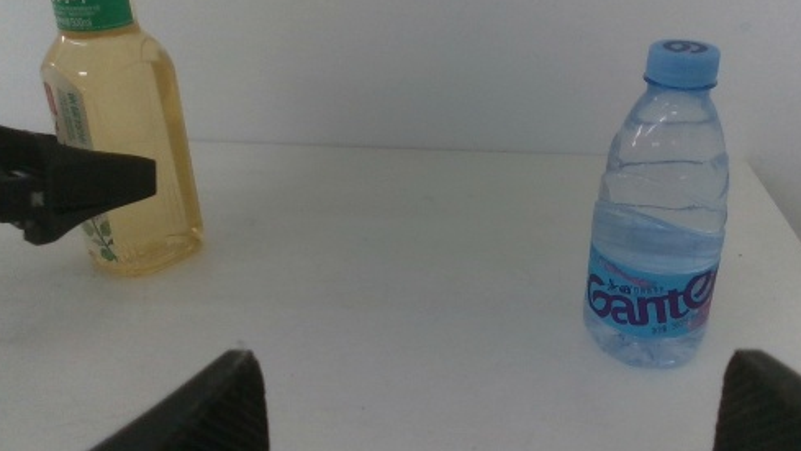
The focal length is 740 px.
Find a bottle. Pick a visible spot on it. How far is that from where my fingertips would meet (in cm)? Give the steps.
Where the fingertips would meet: at (488, 412), depth ≈ 11.9 cm
Bottle: at (659, 215), depth ≈ 35.1 cm
Forward = object depth − fingertip depth = 35.1 − 11.9 = 23.2 cm
Right of the fingertips ≈ 9.5 cm
Down from the fingertips ≈ -3.0 cm
Straight-line distance = √(forward² + right² + down²) = √(23.2² + 9.5² + (-3.0)²) = 25.2 cm
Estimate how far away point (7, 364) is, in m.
0.38
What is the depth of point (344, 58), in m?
0.61
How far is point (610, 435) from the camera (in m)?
0.34
